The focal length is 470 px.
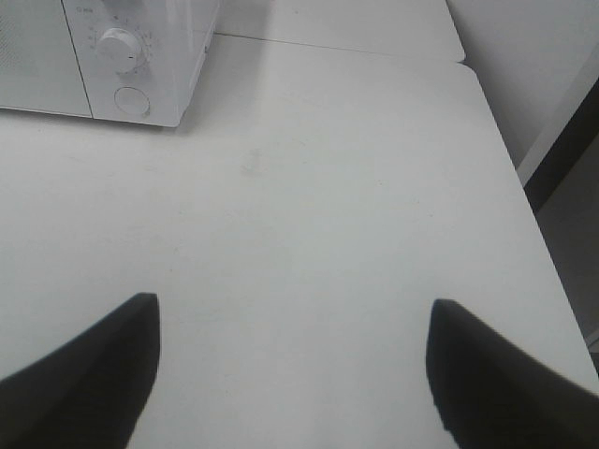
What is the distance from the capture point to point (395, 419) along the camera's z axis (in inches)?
13.20

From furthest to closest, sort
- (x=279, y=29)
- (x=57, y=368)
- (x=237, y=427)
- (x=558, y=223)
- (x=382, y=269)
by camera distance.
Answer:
(x=558, y=223)
(x=279, y=29)
(x=382, y=269)
(x=237, y=427)
(x=57, y=368)

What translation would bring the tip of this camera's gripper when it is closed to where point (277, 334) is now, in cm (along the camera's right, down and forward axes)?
(-1.8, 7.0, 25.1)

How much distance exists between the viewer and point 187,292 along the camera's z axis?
391 millimetres

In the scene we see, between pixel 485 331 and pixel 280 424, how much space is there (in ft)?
0.854

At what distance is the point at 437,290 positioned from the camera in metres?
0.415

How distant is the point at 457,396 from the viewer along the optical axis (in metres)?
0.107

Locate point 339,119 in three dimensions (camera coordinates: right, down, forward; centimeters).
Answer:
(4.8, -10.7, 57.0)

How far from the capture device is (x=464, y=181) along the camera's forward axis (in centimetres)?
51.6

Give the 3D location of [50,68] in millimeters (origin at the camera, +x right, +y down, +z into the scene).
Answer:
(-246, -136, 464)

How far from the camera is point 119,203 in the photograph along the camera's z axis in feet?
1.472

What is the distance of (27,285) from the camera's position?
0.383 meters

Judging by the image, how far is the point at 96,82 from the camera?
47.2 cm

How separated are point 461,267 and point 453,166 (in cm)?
14.2

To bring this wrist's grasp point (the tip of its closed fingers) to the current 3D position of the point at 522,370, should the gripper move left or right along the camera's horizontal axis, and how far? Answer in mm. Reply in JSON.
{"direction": "right", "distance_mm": 41}

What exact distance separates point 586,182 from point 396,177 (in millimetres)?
832

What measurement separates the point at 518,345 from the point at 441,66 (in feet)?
1.391

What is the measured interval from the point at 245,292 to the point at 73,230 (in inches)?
6.61

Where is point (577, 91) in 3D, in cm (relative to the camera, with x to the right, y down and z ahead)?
(31.7, -13.3, 54.2)

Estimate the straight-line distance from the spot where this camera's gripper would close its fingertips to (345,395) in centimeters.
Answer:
24.9

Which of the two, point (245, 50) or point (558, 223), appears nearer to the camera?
point (245, 50)

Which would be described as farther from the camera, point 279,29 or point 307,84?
point 279,29

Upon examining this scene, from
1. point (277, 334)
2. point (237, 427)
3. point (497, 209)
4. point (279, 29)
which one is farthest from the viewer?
point (279, 29)

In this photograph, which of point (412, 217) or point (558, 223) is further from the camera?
point (558, 223)

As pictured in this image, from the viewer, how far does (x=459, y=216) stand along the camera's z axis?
0.479 metres

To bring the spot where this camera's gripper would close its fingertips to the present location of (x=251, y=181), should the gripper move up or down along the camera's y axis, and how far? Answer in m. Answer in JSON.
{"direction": "up", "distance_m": 0.058}

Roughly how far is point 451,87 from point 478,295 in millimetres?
332
